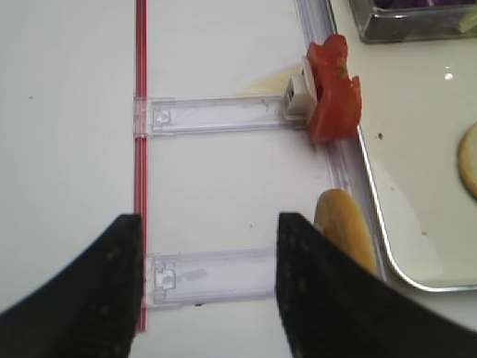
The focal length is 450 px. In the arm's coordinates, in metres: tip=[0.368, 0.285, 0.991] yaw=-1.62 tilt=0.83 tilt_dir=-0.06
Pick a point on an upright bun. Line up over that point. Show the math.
Upright bun: pixel (345, 228)
Going straight down, the gripper lands at: (203, 320)
Error right in the image ≈ 0.085 m
Error up in the image ≈ 0.043 m
Image right, in the arm's axes = (cos(yaw), sin(yaw)) = (cos(-1.62), sin(-1.62)) = (-0.049, -0.999)
Image up, in the arm's axes = (-sin(yaw), cos(yaw)) = (0.999, -0.049)
Move = error right · image right + error up · image up = 0.085 · (-0.049, -0.999) + 0.043 · (0.999, -0.049) = (0.039, -0.087) m
Goal = tip + move = (0.368, 0.285) + (0.039, -0.087) = (0.407, 0.198) m
Distance to move = √(0.039² + (-0.087)²) = 0.095 m
Lined up already (within 0.02 m)? 0.095 ≥ 0.02, so no
